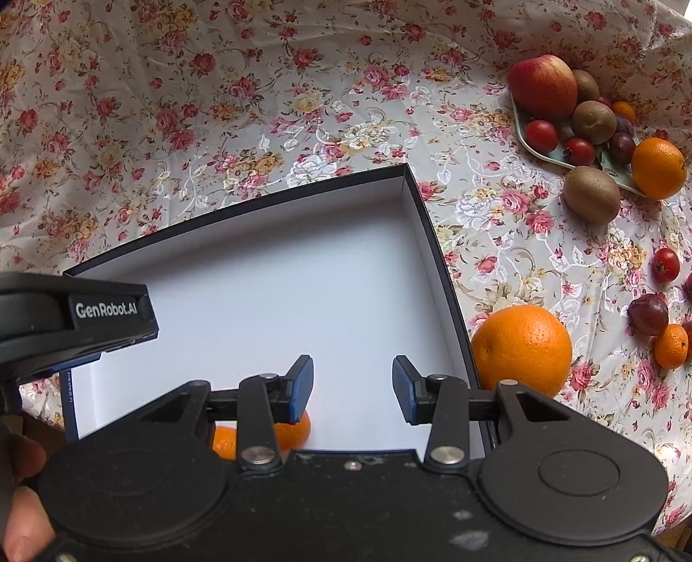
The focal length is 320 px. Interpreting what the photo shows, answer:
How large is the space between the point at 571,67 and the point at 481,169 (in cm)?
21.1

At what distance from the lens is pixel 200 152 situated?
0.290 meters

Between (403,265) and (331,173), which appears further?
(331,173)

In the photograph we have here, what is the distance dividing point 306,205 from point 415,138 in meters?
0.128

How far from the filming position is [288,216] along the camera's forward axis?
9.02 inches

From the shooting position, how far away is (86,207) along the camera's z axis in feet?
0.861

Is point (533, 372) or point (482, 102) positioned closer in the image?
point (533, 372)

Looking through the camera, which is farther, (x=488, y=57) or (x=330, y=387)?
(x=488, y=57)

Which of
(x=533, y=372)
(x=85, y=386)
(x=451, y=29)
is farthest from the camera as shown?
(x=451, y=29)

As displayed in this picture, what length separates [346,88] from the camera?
292 millimetres

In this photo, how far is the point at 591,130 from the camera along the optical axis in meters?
0.217

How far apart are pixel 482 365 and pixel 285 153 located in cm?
24.1

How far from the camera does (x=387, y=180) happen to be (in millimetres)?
214

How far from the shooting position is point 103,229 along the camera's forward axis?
27.0 cm

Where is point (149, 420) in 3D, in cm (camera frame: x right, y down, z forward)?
(-5.2, 3.4, 6.4)

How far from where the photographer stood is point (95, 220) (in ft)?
0.899

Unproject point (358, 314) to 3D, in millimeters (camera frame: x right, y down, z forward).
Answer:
(2, 20, 217)

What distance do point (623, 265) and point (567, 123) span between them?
15.7 centimetres

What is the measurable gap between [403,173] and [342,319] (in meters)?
0.108

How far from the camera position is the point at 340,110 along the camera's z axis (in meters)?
0.290

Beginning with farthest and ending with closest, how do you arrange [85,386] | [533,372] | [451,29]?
1. [451,29]
2. [85,386]
3. [533,372]

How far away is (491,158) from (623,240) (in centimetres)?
15.1

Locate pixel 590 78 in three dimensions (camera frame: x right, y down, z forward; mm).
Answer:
(260, -227, 229)
